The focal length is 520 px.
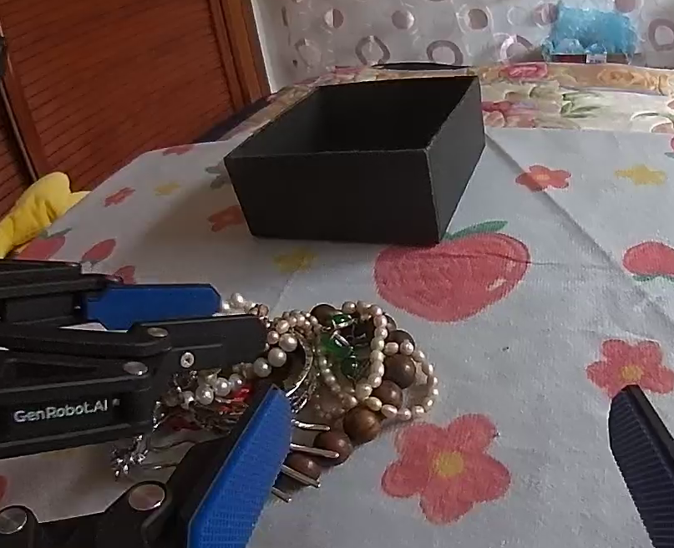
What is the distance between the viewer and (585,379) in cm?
17.8

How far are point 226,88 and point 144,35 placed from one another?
35.7 cm

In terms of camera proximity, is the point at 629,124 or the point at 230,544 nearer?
the point at 230,544

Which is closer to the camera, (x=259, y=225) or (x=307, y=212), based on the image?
(x=307, y=212)

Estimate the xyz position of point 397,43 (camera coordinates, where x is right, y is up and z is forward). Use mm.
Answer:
(233, 1011, 2092)

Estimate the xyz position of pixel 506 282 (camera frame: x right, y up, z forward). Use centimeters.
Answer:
(8.0, -0.4, 23.6)

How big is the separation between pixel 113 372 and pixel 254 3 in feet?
8.21

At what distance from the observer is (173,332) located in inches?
6.47

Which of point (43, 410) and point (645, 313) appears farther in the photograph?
point (645, 313)

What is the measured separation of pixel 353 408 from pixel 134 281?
20.7cm

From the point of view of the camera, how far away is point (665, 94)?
3.420 feet

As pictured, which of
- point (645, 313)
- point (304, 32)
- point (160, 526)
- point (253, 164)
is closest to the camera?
point (160, 526)

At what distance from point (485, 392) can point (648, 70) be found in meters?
1.34

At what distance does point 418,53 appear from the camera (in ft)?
6.84

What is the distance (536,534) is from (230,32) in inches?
59.80

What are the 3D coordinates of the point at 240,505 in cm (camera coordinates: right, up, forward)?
(-1.8, -4.0, 8.4)

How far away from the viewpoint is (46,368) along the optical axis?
0.385 feet

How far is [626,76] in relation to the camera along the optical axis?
3.709 ft

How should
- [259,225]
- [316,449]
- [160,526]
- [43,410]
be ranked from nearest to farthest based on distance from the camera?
[160,526], [43,410], [316,449], [259,225]

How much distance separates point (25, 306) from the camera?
0.17 m

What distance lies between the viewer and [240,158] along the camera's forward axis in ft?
0.96

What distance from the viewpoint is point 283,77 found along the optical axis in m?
2.41

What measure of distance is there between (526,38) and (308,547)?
7.075ft
